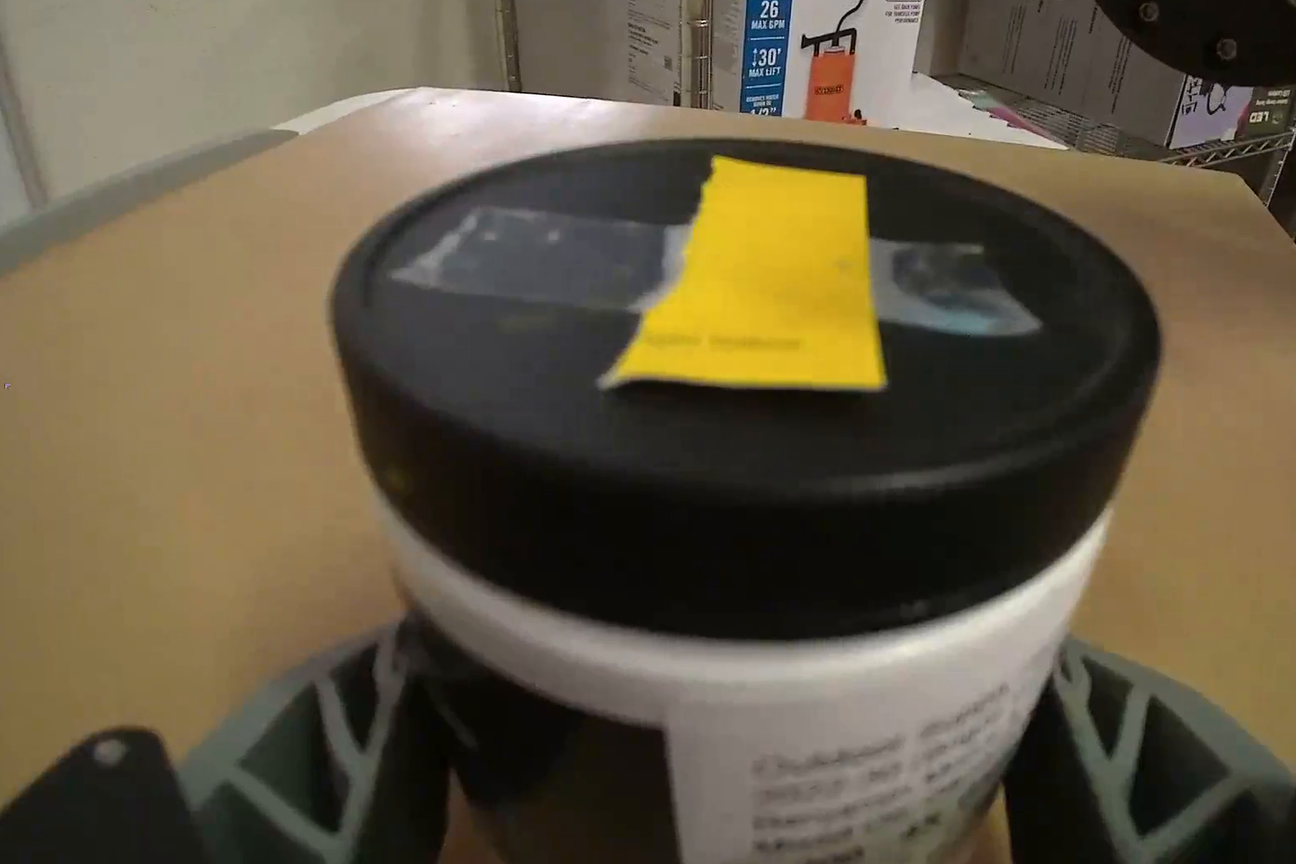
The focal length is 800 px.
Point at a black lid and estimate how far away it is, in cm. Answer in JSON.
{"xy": [653, 507], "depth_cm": 5.2}
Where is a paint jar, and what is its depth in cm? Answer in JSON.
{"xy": [742, 639], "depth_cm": 5.7}
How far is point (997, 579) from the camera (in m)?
0.060
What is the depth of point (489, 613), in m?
0.062
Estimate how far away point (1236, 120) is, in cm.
114.1
